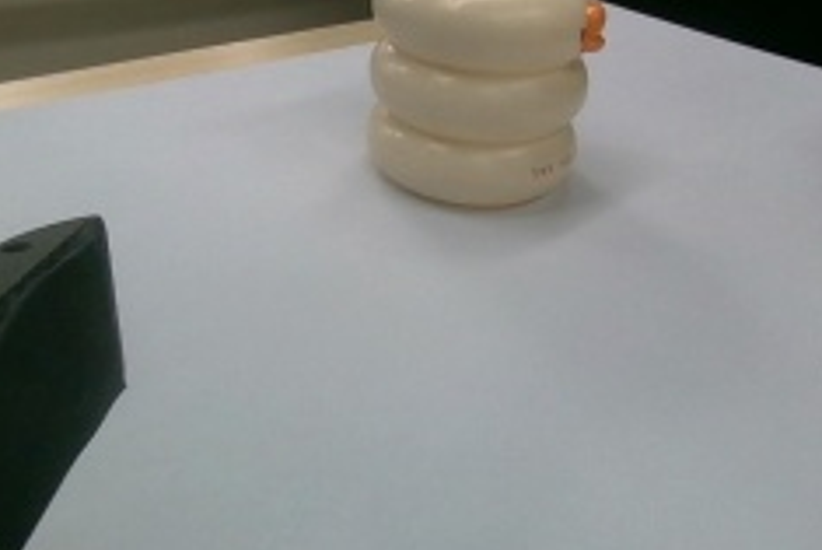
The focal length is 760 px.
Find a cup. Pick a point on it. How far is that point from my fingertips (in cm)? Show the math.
Where the fingertips would meet: at (466, 243), depth ≈ 11.4 cm
Cup: at (477, 57), depth ≈ 31.4 cm
Forward = object depth - fingertip depth = 31.4 - 11.4 = 20.0 cm
Right of the fingertips ≈ 2.1 cm
Down from the fingertips ≈ -6.3 cm
Straight-line distance = √(forward² + right² + down²) = √(20.0² + 2.1² + (-6.3)²) = 21.1 cm
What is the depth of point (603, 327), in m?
0.279
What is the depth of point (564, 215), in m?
0.351
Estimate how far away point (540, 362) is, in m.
0.260
